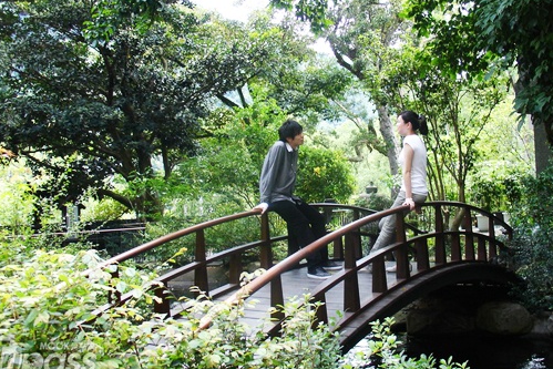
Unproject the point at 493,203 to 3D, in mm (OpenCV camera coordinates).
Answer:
(5411, 470, 14186)

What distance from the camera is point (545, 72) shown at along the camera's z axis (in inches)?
302

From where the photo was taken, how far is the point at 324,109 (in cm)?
1560

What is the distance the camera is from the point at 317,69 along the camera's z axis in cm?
1569

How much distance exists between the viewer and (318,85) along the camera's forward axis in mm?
15507

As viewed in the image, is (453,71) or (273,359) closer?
(273,359)

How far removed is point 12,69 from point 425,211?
9.88 meters

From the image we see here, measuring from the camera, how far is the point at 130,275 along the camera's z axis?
9.27 feet

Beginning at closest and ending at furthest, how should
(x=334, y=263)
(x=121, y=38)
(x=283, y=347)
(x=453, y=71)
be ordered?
(x=283, y=347) < (x=334, y=263) < (x=453, y=71) < (x=121, y=38)

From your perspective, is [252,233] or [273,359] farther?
[252,233]

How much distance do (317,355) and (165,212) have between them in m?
9.00

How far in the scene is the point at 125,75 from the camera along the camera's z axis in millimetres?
13776

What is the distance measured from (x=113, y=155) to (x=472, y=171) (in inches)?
343

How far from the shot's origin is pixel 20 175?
416 inches

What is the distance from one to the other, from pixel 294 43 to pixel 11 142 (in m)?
8.67

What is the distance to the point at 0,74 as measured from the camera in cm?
1334

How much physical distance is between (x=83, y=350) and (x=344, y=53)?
17.9 meters

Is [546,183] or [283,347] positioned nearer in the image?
[283,347]

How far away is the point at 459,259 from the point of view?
7.48m

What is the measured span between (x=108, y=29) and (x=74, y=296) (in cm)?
784

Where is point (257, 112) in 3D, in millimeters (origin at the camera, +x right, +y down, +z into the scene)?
(-395, -1518, 12138)

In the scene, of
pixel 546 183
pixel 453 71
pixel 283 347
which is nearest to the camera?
pixel 283 347

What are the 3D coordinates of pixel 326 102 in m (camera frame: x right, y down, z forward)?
(1.36, -2.23, 15.62)
